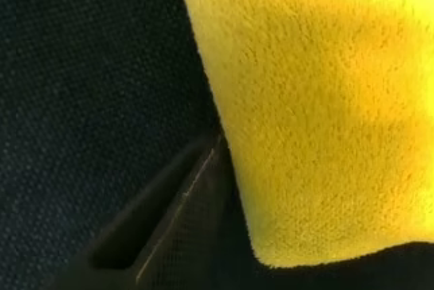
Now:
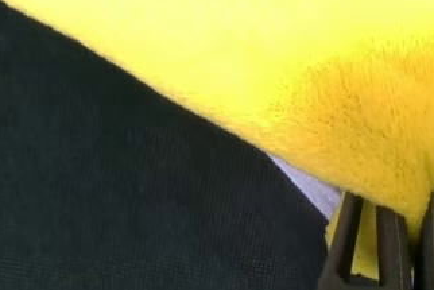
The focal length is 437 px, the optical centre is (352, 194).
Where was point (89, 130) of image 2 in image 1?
out of view
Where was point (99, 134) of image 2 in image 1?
out of view
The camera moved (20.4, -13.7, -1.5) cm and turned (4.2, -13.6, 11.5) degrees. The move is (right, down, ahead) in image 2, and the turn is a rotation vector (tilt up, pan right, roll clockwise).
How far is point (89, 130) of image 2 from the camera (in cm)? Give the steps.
In image 1: out of view, so can't triangulate
Estimated depth ≈ 16.7 cm
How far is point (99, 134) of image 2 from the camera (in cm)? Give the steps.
In image 1: out of view, so can't triangulate
Estimated depth ≈ 16.8 cm
